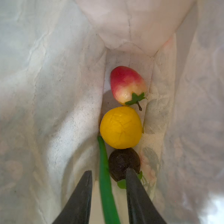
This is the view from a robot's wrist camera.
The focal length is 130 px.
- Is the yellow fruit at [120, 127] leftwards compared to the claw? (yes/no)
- No
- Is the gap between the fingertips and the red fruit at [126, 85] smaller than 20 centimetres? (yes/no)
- Yes
